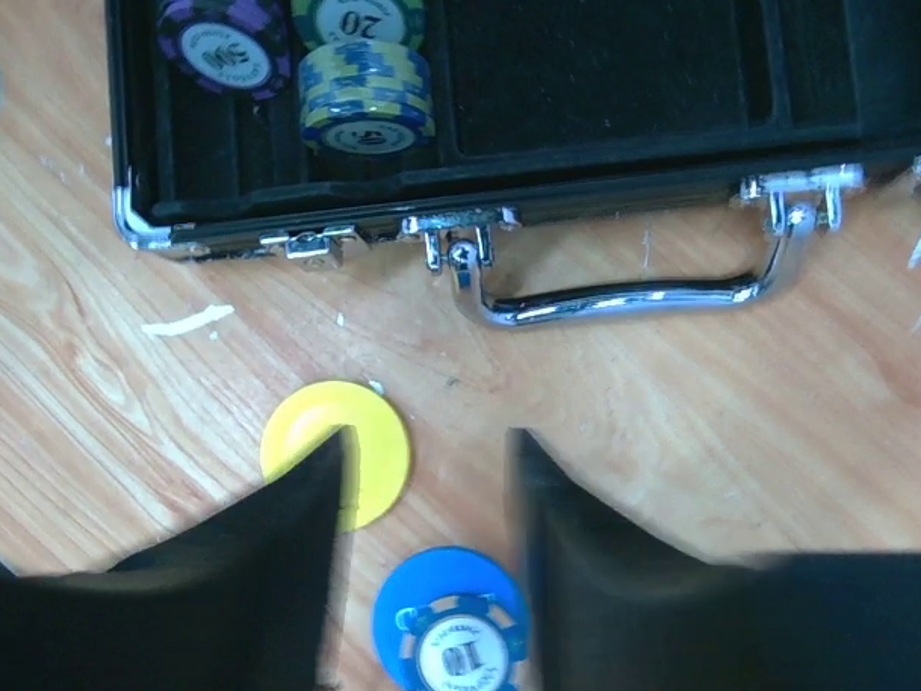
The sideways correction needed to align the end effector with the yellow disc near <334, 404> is 4 cm left.
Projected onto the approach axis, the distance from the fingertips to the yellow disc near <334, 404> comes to 5 cm.
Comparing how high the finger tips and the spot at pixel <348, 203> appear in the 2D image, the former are lower.
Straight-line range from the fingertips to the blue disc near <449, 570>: 8 cm.
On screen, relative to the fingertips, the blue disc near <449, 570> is lower.
